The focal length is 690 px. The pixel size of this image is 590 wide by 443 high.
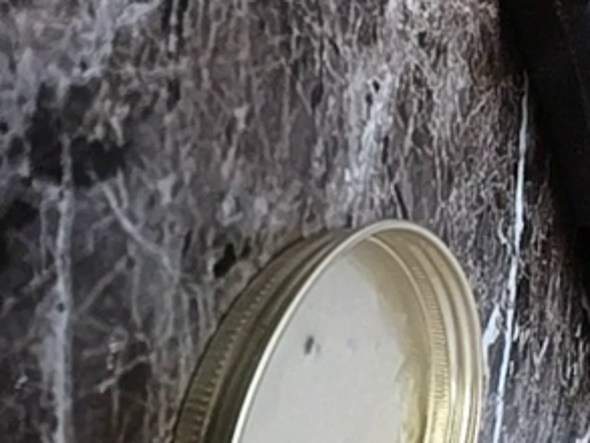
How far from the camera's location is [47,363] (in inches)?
2.88

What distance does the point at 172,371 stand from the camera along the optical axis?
89 millimetres

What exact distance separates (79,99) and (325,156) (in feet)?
0.160

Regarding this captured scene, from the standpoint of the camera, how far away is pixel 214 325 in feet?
0.312

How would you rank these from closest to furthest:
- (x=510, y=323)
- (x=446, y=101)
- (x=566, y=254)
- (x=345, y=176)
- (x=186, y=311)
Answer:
(x=186, y=311)
(x=345, y=176)
(x=446, y=101)
(x=510, y=323)
(x=566, y=254)

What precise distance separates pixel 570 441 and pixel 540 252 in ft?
0.367

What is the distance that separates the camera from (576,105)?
18.3 cm

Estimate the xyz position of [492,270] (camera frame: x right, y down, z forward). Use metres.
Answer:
(0.052, 0.012, 0.177)

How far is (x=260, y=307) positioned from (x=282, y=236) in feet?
0.044

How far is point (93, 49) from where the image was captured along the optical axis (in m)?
0.077

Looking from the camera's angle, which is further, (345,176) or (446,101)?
(446,101)

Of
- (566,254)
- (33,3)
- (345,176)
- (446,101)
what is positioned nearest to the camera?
(33,3)

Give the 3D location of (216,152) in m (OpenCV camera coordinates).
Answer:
(-0.011, -0.010, 0.094)

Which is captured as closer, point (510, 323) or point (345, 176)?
point (345, 176)

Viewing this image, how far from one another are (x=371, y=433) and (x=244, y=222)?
5.4 cm

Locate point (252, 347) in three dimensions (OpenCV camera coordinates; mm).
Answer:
(-6, 17, 94)

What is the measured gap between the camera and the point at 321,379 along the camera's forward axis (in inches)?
4.45

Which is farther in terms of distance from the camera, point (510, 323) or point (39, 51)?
point (510, 323)

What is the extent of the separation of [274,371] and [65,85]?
2.07 inches

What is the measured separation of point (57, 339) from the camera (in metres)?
0.074

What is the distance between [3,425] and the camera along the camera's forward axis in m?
0.068

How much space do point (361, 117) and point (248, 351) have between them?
0.051 metres

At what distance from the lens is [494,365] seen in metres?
0.185
